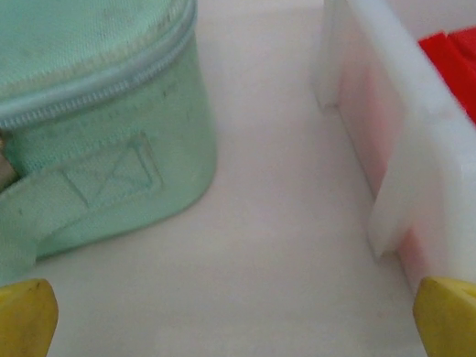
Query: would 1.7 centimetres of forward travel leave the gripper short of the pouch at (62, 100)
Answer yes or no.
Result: yes
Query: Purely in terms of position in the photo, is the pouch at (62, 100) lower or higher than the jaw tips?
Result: higher
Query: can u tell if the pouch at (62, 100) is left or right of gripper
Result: left
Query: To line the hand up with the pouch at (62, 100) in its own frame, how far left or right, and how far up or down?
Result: 5.0 centimetres left, then 4.3 centimetres up
